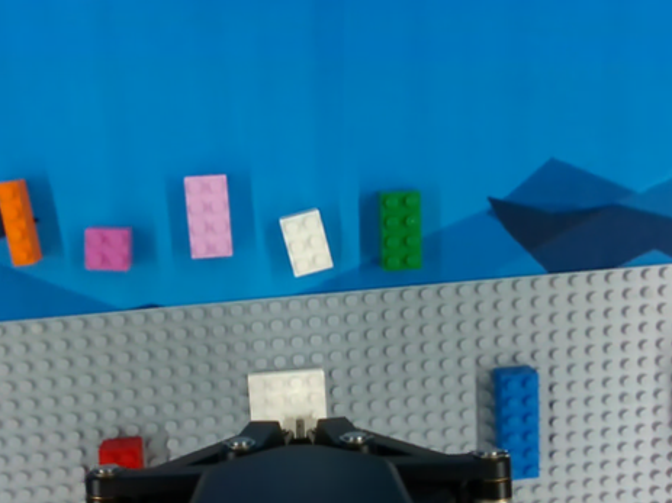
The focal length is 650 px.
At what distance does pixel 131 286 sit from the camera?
265 mm

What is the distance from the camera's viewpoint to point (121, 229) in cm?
25.2

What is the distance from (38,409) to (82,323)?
4.2 cm

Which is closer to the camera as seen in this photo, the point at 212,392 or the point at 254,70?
the point at 254,70

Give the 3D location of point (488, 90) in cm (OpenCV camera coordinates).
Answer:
(6.1, -6.5, 26.8)

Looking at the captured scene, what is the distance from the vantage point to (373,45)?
26.0 cm

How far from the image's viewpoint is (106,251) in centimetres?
25.1

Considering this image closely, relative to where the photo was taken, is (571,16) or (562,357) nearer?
(571,16)

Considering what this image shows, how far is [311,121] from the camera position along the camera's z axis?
10.31 inches

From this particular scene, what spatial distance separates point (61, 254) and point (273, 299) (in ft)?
0.287

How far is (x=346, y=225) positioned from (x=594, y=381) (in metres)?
0.126

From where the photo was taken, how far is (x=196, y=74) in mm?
253

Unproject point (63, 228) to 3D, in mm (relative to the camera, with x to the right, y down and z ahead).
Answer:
(-109, -9, 258)

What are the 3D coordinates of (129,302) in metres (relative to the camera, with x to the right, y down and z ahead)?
(-0.085, 0.021, 0.266)

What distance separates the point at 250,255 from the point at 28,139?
0.319 feet

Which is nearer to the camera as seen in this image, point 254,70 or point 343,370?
point 254,70

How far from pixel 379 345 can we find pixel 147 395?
10.0 cm

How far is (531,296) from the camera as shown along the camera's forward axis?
284mm

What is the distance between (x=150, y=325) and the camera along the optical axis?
26.8cm

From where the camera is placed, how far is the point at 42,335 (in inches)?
10.38

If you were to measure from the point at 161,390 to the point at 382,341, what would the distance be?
96mm
